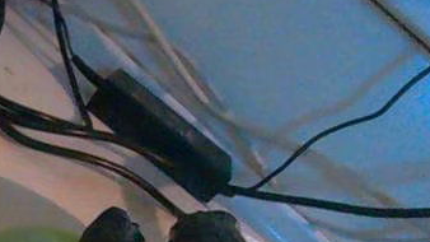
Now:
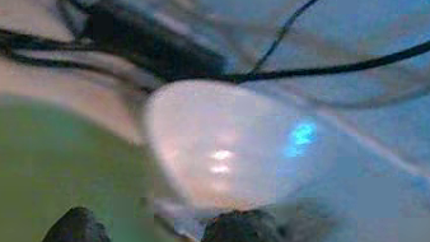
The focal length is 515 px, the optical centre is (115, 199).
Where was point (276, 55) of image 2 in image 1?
[287, 170]
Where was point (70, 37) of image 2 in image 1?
[74, 109]
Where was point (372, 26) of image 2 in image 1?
[389, 165]
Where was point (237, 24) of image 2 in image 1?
[250, 129]
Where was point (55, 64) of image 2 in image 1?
[60, 150]
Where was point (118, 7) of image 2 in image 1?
[130, 84]
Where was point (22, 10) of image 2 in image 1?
[26, 70]
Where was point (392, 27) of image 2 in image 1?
[409, 171]
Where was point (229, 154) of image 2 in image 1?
out of view
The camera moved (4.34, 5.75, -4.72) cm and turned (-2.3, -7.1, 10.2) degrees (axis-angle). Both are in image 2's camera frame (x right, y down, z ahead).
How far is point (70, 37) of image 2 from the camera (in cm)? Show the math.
In image 1: (74, 109)
Lens distortion: small
With the camera's turn undone = (74, 109) rotated by (2.3, 7.1, -10.2) degrees = (120, 91)
Parallax in y = 91 − 37 = 54 px
Pixels from centre = 91 − 199 = -108 px
Depth = (focal length × move down − pixels from centre × move ahead) / parallax = (515 × 5.75 − (-108) × (-4.72)) / 54 = (2961.25 − 509.76) / 54 = 2451.49 / 54 = 45.4 cm
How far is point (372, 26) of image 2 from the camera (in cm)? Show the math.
In image 1: (389, 165)
Lens distortion: small
With the camera's turn undone = (389, 165) rotated by (2.3, 7.1, -10.2) degrees = (465, 83)
Parallax in x = 465 − 372 = 93 px
Pixels from centre = 465 − 115 = 350 px
Depth = (focal length × move right − pixels from centre × move ahead) / parallax = (515 × 4.34 − 350 × (-4.72)) / 93 = (2235.1 − (-1652)) / 93 = 3887.1 / 93 = 41.8 cm
